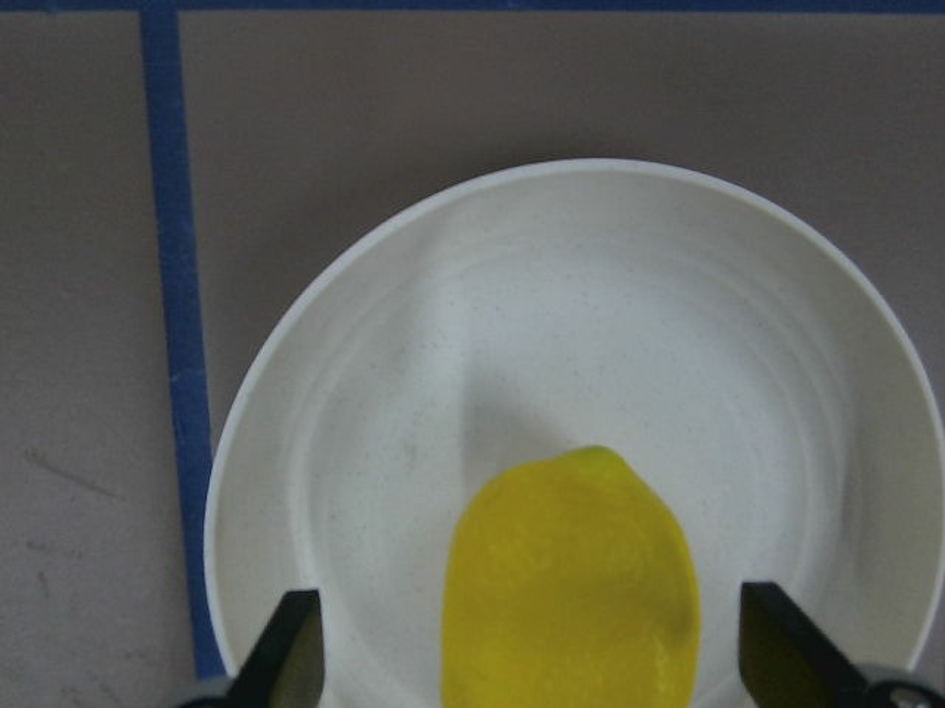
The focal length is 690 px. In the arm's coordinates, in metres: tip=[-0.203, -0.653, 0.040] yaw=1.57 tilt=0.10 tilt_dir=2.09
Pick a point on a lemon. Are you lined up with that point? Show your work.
Lemon: at (575, 577)
Going straight down, the gripper lands at: (515, 573)
Offset right in the picture ≈ 0.015 m
Offset up in the picture ≈ 0.000 m
Picture right, in the arm's axes = (cos(yaw), sin(yaw)) = (cos(1.57), sin(1.57)) = (0.001, 1.000)
Picture up, in the arm's axes = (-sin(yaw), cos(yaw)) = (-1.000, 0.001)
Move = offset right * picture right + offset up * picture up = 0.015 * (0.001, 1.000) + 0.000 * (-1.000, 0.001) = (0.000, 0.015) m
Target = tip + move = (-0.203, -0.653) + (0.000, 0.015) = (-0.203, -0.638) m
Distance to move = sqrt(0.000^2 + 0.015^2) = 0.015 m
Lined up (within 0.02 m)? 0.015 < 0.02, so yes
